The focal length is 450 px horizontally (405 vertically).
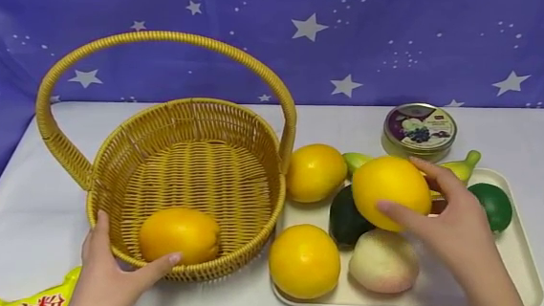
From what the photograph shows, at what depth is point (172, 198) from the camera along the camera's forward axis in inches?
23.11

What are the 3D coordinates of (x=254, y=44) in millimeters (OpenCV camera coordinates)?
(-23, -164, 621)

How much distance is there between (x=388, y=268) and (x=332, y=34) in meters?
0.343

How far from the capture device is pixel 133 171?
61.0 centimetres

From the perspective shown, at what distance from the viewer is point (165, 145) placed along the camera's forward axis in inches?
25.36

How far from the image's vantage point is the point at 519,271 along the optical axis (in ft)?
1.656

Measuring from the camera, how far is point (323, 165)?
1.843 feet

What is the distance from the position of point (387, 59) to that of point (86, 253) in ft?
1.572

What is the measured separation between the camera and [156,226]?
19.09 inches

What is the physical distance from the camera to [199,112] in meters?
0.618

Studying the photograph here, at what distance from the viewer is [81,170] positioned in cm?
51.2

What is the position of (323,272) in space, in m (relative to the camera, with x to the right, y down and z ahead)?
(0.054, 0.138, 0.458)

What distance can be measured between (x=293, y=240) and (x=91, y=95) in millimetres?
454

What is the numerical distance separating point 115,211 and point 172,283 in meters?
0.132

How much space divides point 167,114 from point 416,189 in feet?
1.140

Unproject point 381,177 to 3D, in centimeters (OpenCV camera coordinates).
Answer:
(11.0, 2.7, 45.0)

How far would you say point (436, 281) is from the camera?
1.613 feet
